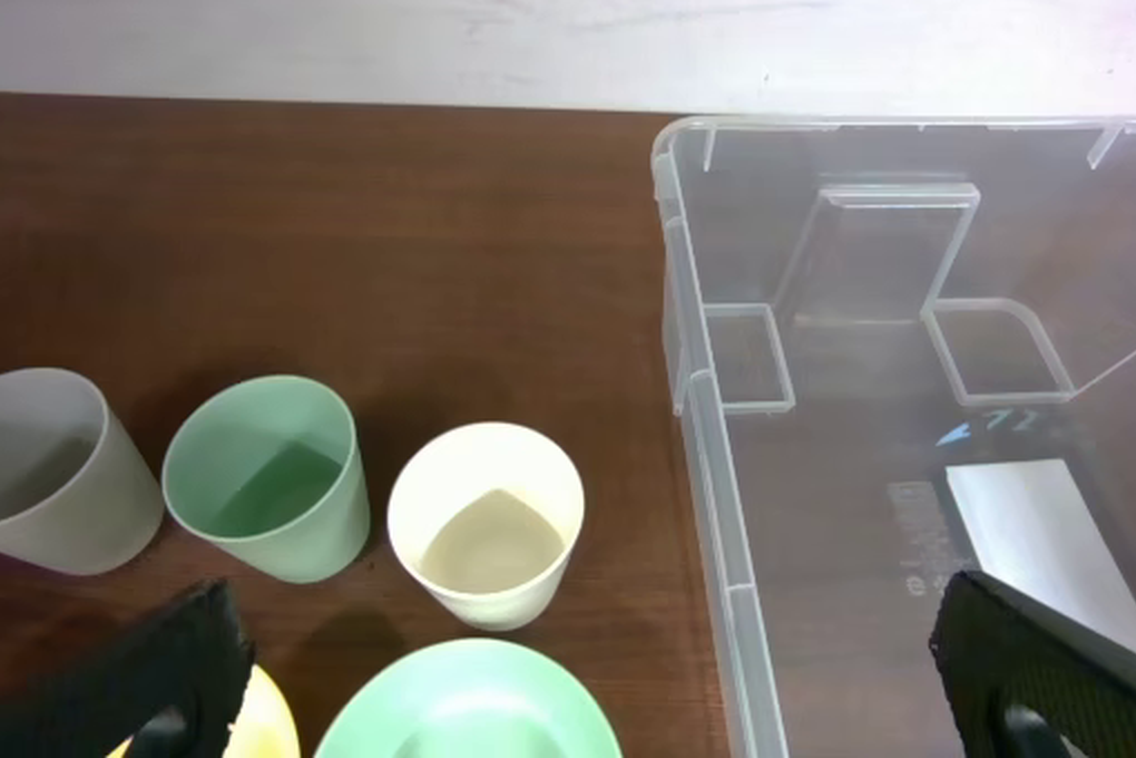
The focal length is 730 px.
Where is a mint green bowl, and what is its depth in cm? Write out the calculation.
Position in the image: (475, 698)
Edge pixels: (353, 698), (593, 698)
Size in the image = 593 - 353 = 240 px
Physical size ≈ 9.3 cm
Distance = focal length · physical size / size in the image = 730 · 9.3 / 240 = 28.3 cm
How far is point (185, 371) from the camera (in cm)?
42.5
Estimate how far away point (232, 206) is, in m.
0.508
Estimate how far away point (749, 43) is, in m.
0.547
